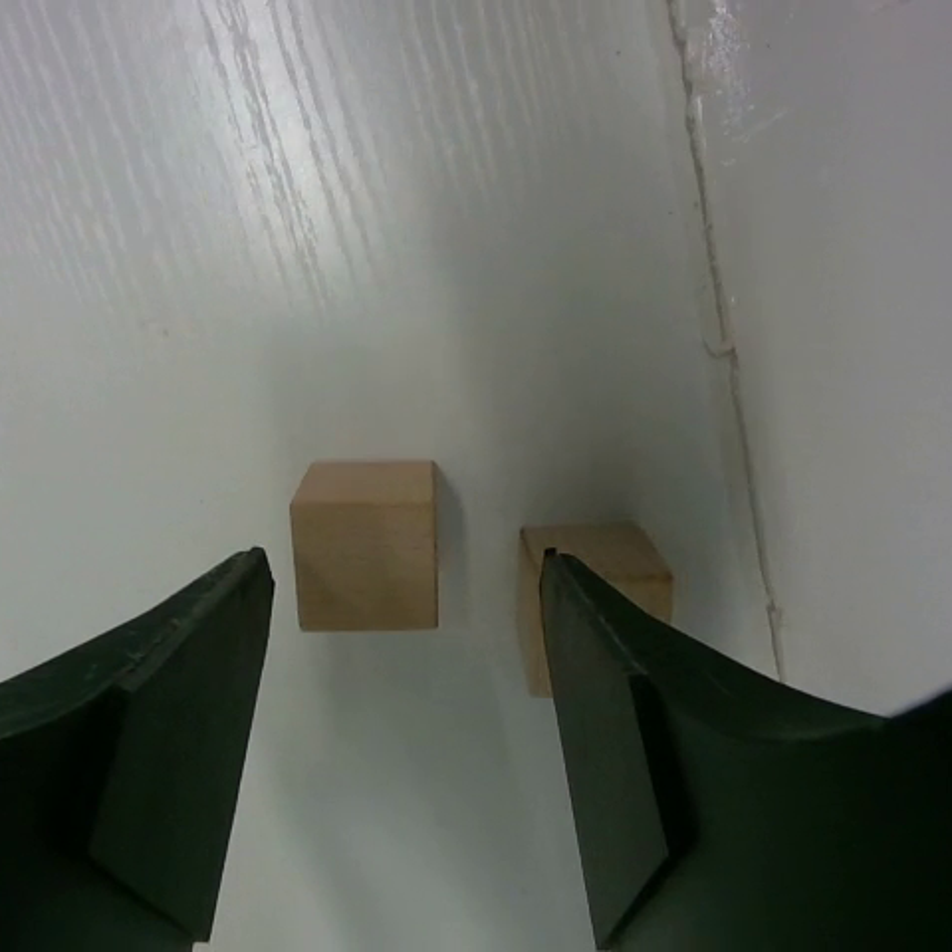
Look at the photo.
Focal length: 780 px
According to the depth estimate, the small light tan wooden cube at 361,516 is 0.16 m from the camera.
